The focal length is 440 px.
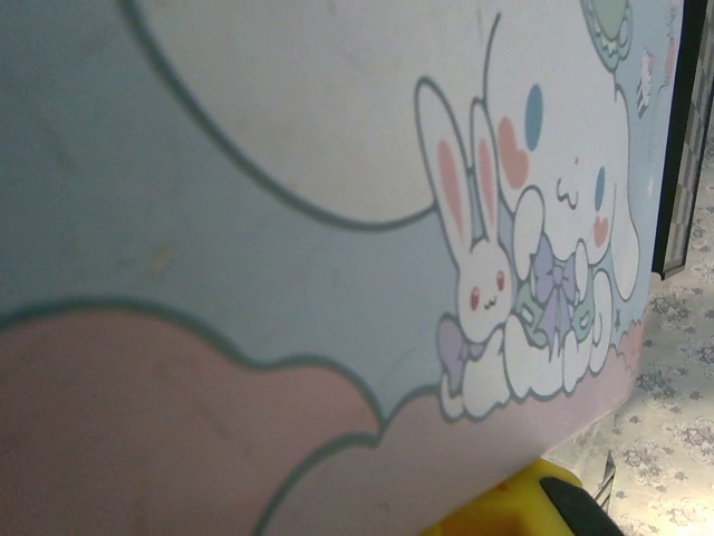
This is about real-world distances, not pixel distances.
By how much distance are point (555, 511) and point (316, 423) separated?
0.033m

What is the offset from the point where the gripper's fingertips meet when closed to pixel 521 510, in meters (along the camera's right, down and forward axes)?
(0.019, -0.004, -0.038)

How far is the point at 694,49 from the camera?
409 mm

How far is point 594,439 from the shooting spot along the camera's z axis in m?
0.505

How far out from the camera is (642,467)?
636mm

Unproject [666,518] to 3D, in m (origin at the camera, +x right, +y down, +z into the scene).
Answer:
(0.431, 0.354, 0.614)

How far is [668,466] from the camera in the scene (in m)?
0.616

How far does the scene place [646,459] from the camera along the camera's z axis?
0.634m

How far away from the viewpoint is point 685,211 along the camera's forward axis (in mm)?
504

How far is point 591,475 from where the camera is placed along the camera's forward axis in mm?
532

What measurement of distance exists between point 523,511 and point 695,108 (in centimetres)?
54.4

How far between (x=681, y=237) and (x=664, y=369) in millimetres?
226

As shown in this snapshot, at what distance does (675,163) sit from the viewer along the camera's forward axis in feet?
1.393

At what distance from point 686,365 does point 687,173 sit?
295mm

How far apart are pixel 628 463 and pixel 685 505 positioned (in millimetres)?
77

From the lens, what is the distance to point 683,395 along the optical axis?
0.611m

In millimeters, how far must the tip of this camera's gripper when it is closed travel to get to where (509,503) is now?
41

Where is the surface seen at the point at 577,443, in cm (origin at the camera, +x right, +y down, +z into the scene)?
(22.0, 17.9, 44.4)

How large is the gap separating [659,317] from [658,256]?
10.16 inches

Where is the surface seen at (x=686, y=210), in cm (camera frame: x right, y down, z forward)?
(38.4, -6.9, 51.3)
